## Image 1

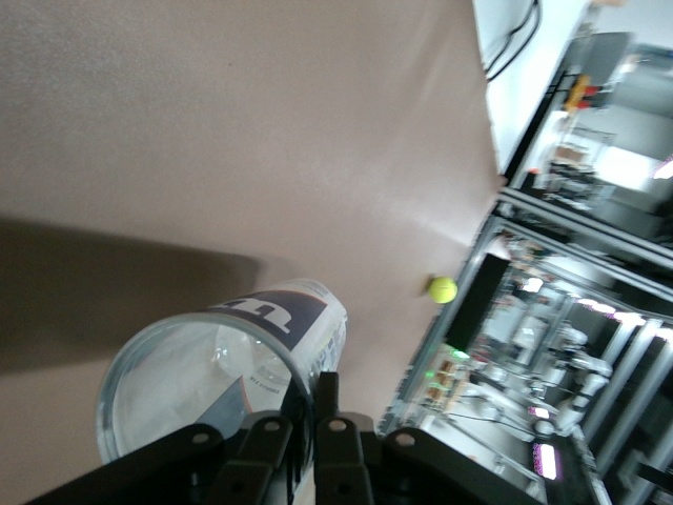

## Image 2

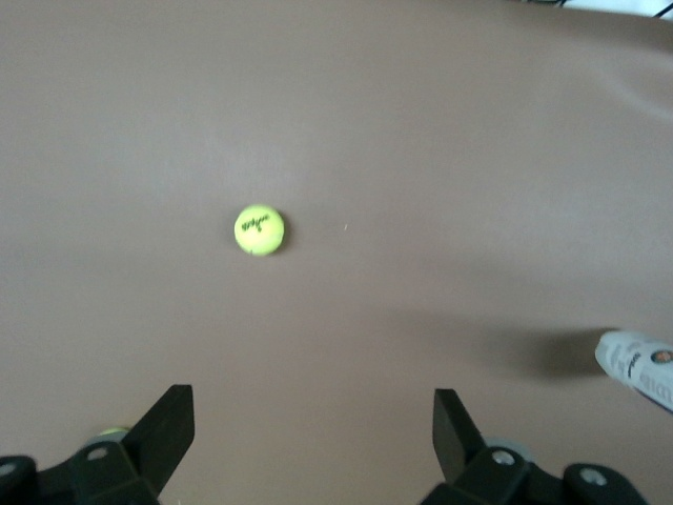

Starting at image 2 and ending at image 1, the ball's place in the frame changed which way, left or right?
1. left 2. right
2. right
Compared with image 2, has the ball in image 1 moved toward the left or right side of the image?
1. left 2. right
2. right
